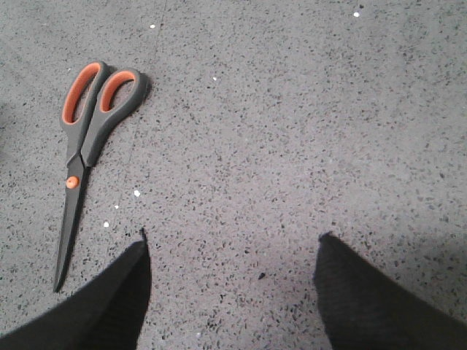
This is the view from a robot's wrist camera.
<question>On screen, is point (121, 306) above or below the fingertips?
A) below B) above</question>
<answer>A) below</answer>
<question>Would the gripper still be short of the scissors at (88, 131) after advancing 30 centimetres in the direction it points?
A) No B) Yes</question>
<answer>A) No</answer>
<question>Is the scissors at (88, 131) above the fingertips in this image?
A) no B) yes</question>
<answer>B) yes</answer>
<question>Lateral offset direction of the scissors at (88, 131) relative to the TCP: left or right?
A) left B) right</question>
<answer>A) left</answer>
